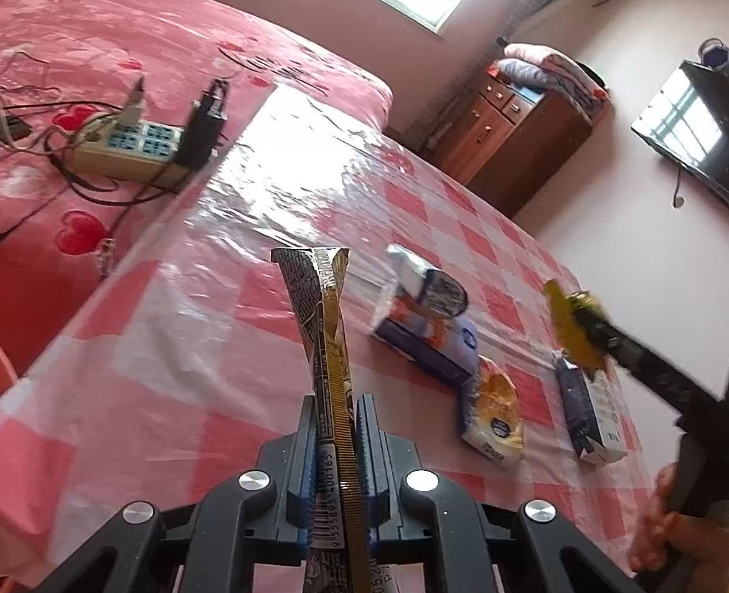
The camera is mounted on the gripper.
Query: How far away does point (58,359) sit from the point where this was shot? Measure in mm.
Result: Estimated at 134 mm.
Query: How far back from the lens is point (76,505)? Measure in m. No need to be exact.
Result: I'd say 0.09 m.
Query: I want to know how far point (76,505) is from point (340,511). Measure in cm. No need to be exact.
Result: Around 10 cm, point to point.
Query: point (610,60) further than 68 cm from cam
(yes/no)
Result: Yes.
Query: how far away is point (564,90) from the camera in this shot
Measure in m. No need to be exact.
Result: 1.35 m or so.
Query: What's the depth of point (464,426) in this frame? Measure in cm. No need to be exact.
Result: I'd estimate 22 cm.
